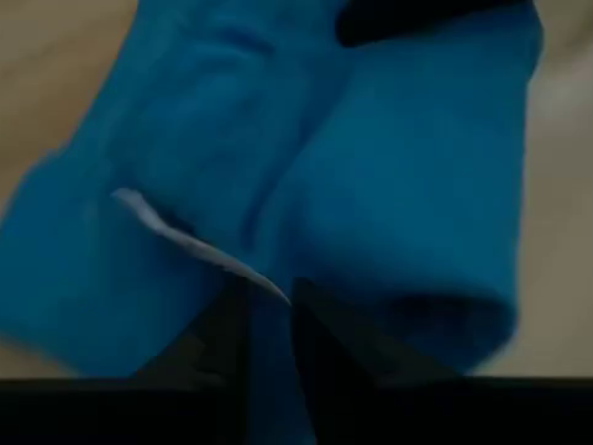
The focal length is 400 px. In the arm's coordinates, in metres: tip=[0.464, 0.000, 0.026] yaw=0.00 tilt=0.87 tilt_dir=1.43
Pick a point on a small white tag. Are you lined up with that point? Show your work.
Small white tag: at (201, 251)
Going straight down, the gripper lands at: (266, 311)
Offset right in the image ~ -0.020 m
Offset up in the image ~ 0.020 m
Image right, in the arm's axes = (cos(yaw), sin(yaw)) = (cos(0.00), sin(0.00)) = (1.000, 0.000)
Image up, in the arm's axes = (-sin(yaw), cos(yaw)) = (0.000, 1.000)
Move = offset right * image right + offset up * image up = -0.020 * (1.000, 0.000) + 0.020 * (0.000, 1.000) = (-0.020, 0.020) m
Goal = tip + move = (0.464, 0.000) + (-0.020, 0.020) = (0.444, 0.020) m
Length of the move = sqrt((-0.020)**2 + 0.020**2) = 0.028 m
Lined up (within 0.02 m)? 0.028 >= 0.02, so no
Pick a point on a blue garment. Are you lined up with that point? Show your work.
Blue garment: at (330, 155)
Going straight down, the gripper lands at: (266, 311)
Offset right in the image ~ 0.025 m
Offset up in the image ~ 0.059 m
Image right, in the arm's axes = (cos(yaw), sin(yaw)) = (cos(0.00), sin(0.00)) = (1.000, 0.000)
Image up, in the arm's axes = (-sin(yaw), cos(yaw)) = (0.000, 1.000)
Move = offset right * image right + offset up * image up = 0.025 * (1.000, 0.000) + 0.059 * (0.000, 1.000) = (0.025, 0.059) m
Goal = tip + move = (0.464, 0.000) + (0.025, 0.059) = (0.489, 0.059) m
Length of the move = sqrt(0.025**2 + 0.059**2) = 0.064 m
Lined up (within 0.02 m)? 0.064 >= 0.02, so no
